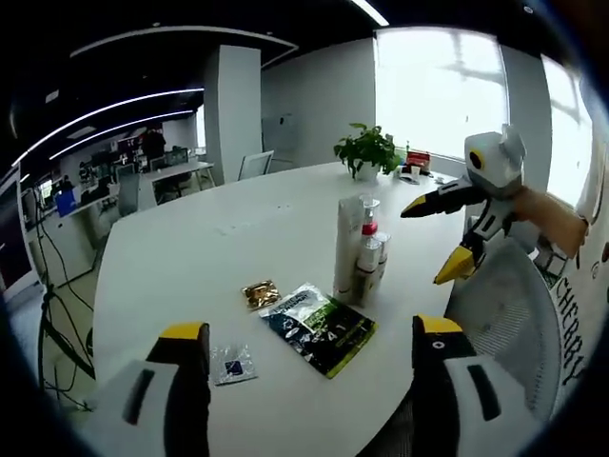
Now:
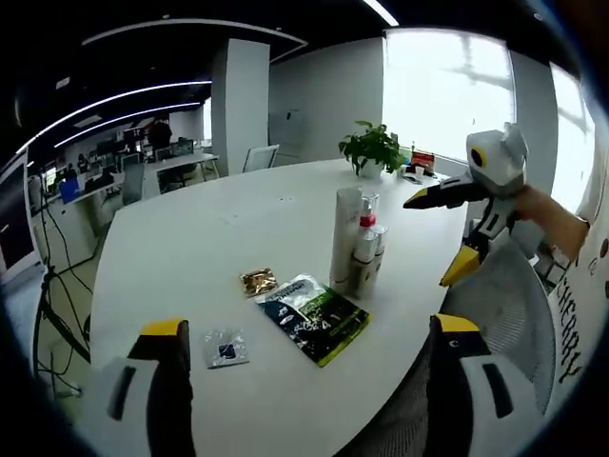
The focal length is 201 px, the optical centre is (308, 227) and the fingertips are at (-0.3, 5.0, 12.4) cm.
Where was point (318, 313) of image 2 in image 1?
[323, 324]
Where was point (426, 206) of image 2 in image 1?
[425, 213]
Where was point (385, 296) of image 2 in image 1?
[389, 301]
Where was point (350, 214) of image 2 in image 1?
[353, 224]
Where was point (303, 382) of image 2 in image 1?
[311, 394]
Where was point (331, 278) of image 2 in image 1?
[335, 288]
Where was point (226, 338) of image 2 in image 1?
[232, 354]
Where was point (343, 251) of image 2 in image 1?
[347, 261]
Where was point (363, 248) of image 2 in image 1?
[366, 257]
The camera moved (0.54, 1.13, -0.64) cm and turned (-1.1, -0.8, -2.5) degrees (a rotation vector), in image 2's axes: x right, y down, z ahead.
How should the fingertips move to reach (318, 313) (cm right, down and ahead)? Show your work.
In image 1: (323, 324)
Lens distortion: small
Without the rotation = (323, 324) rotated by (1.1, 0.8, 2.5) degrees = (322, 320)
Parallax in y = 320 - 313 = 7 px, too small to triangulate
Depth ≈ 29.3 cm
Right of the camera ≈ 1.5 cm
Down from the camera ≈ 13.4 cm
Offset = (right, down, depth) - fingertips = (1.5, 13.4, 29.3) - (-0.3, 5.0, 12.4) = (1.8, 8.4, 16.9) cm
Between the fingers? no
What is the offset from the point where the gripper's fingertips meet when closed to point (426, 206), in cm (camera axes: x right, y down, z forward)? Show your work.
In image 1: (425, 213)
Lens distortion: too large to triangulate
Depth ≈ 26.2 cm
Right of the camera ≈ 17.6 cm
Down from the camera ≈ -3.2 cm
Offset = (right, down, depth) - fingertips = (17.6, -3.2, 26.2) - (-0.3, 5.0, 12.4) = (17.9, -8.2, 13.8) cm
Between the fingers? no
